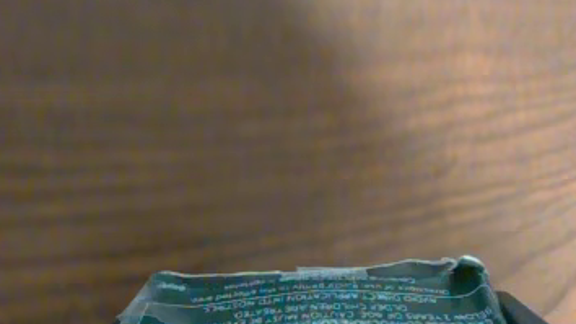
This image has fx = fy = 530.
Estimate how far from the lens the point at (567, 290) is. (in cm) 22.9
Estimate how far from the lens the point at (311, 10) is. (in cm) 15.5
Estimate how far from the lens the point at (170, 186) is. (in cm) 12.8
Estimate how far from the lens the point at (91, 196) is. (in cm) 11.7
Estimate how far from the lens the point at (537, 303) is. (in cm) 21.5
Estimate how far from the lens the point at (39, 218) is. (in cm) 11.1
